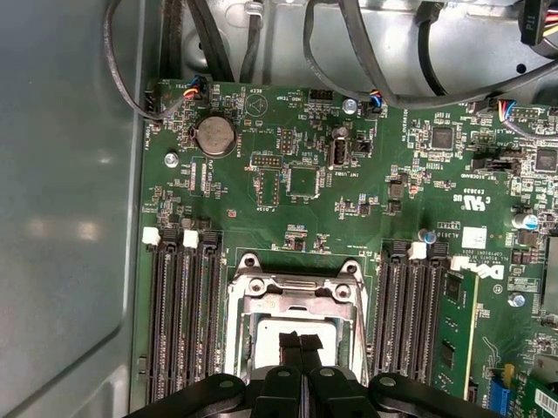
nearest pick (the green motherboard at [296, 183], the case wall at [71, 219]): the case wall
the cover at [292, 300] range from camera: 7.3 in
estimated depth of the cpu at [265, 335]: 7.3 in
